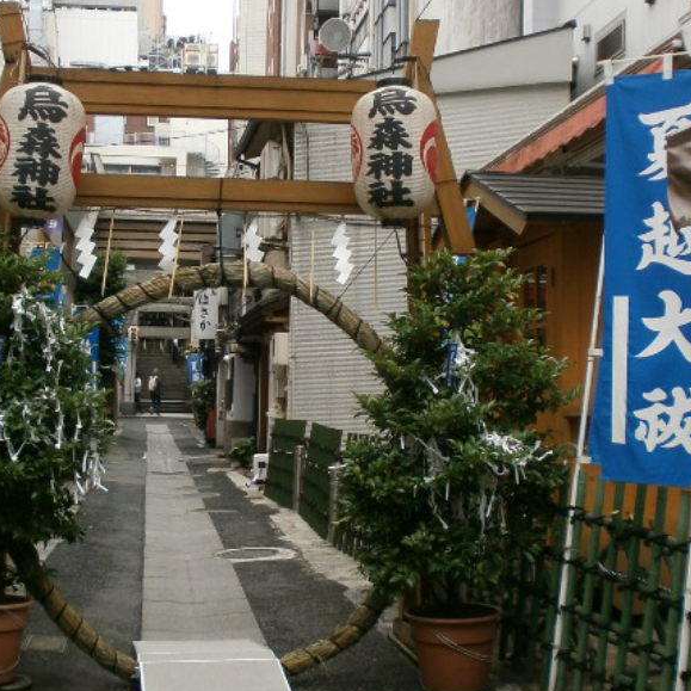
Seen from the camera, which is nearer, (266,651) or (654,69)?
(266,651)

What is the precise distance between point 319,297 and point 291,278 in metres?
0.27

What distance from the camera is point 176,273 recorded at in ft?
32.2

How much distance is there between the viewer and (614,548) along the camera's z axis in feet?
26.2

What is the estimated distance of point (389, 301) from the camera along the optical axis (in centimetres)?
1874

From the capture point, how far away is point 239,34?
72.5 m

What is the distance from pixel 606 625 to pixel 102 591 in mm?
6852

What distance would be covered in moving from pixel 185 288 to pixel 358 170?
1.61 meters

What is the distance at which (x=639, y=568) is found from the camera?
25.9 feet

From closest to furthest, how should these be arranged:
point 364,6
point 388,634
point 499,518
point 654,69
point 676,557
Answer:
1. point 676,557
2. point 499,518
3. point 388,634
4. point 654,69
5. point 364,6

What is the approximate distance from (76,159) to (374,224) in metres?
3.04

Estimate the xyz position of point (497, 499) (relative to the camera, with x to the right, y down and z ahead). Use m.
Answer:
(1.05, 1.07, 9.03)

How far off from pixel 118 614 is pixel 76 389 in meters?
3.93

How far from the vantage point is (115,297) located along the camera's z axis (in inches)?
385

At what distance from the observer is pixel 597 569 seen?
8.21m

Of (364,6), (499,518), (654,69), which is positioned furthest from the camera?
(364,6)

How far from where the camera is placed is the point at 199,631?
1158 cm

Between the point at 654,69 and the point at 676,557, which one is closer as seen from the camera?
the point at 676,557

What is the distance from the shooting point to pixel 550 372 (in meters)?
9.24

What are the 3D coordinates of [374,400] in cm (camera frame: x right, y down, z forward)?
(21, 40, 938)

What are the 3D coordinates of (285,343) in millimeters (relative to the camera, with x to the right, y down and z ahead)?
(-1246, -52, 26484)

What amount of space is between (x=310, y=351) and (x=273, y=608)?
9072mm

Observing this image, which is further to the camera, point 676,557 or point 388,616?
point 388,616
